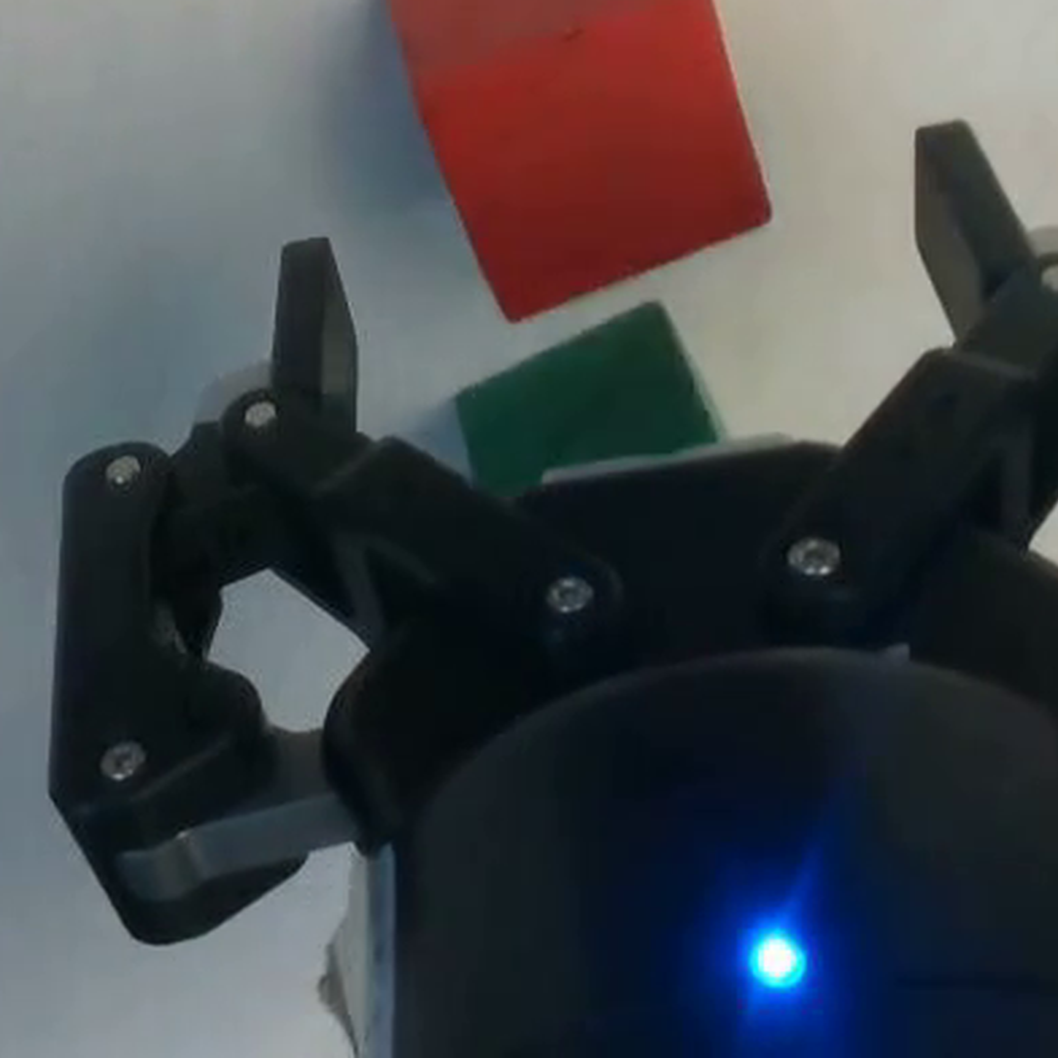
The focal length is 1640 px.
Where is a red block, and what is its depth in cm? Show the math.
Location: (576, 87)
Edges: (432, 148), (722, 29)
Span in the image = √((722 - 432)² + (148 - 29)²) = 313 px
Actual span ≈ 4.8 cm
Depth = focal length · actual span / span in the image = 1640 · 4.8 / 313 = 25.2 cm
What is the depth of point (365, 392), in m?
0.35
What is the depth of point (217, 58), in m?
0.30
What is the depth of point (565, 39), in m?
0.25
